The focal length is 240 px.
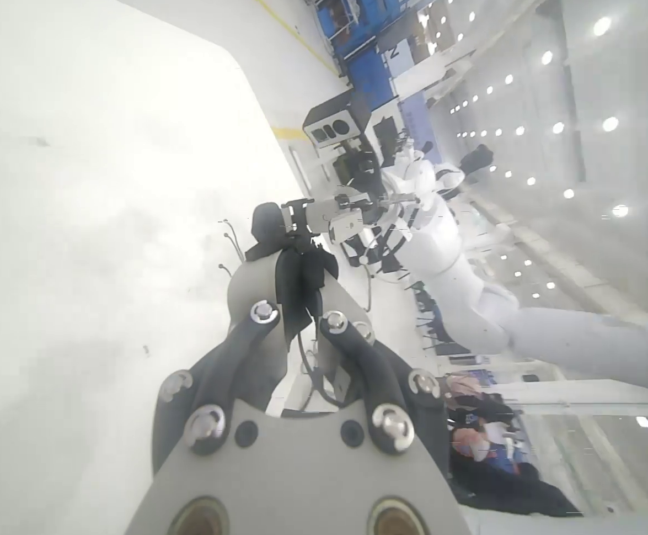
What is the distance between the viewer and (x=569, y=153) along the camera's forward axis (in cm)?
439.0

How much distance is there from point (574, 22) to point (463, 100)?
194.1cm

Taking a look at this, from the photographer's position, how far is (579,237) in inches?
185.83

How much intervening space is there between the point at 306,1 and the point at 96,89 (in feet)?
19.828

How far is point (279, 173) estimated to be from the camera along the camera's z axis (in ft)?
1.879

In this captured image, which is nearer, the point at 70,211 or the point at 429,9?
the point at 70,211

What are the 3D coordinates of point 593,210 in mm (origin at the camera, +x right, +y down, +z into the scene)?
(4366, -948, 4361)

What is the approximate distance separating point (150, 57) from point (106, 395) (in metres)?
0.437

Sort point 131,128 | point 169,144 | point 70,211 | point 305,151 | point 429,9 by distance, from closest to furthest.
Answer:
point 70,211 → point 131,128 → point 169,144 → point 305,151 → point 429,9

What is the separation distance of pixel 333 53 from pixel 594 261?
6140 millimetres

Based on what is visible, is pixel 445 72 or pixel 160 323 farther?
pixel 445 72

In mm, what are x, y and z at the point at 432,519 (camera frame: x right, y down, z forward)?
(20, 47, 50)

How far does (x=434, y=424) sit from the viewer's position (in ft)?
0.225

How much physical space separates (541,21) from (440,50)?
159.1cm

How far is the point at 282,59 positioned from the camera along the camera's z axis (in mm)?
2632

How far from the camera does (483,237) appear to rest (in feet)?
18.429

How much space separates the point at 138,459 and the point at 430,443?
0.268 meters

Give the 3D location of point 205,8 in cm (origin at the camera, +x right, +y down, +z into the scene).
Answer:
(-83.4, -181.4, 158.9)

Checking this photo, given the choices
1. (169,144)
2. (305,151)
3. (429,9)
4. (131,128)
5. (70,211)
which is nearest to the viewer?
(70,211)

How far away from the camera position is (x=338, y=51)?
191.42 inches

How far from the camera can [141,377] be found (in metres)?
0.226

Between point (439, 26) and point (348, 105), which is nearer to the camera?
point (348, 105)

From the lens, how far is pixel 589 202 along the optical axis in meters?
4.369
